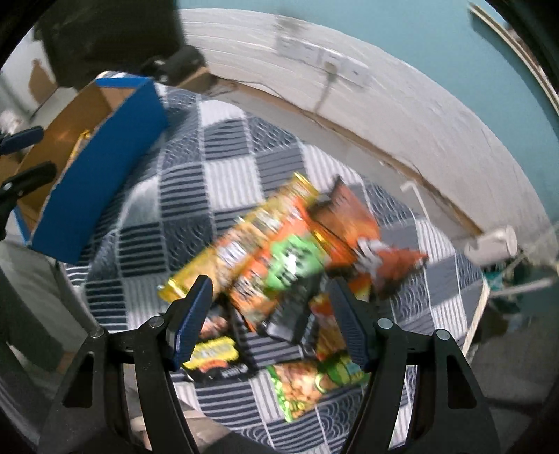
1. For my depth test, please say which of pixel (346, 218) and pixel (387, 101) is the farther object. Use a full sentence.
Seen from the camera, of pixel (346, 218) and pixel (387, 101) the further one is pixel (387, 101).
2. Say the depth of pixel (229, 263). Use a full sentence.
Seen from the camera, pixel (229, 263) lies at a depth of 21 cm.
3. How far is pixel (443, 222) from me, looking through this camera? Use a full sentence.
Pixel (443, 222) lies at roughly 71 cm from the camera.
4. Figure out the depth difference between pixel (343, 67) and the closer pixel (109, 201)
Use a full sentence.
Depth-wise, pixel (343, 67) exceeds pixel (109, 201) by 26 cm.
5. Tell me how far into the scene pixel (300, 339) sits, measured from the camera. Use a full sentence.
The camera is separated from pixel (300, 339) by 24 cm.
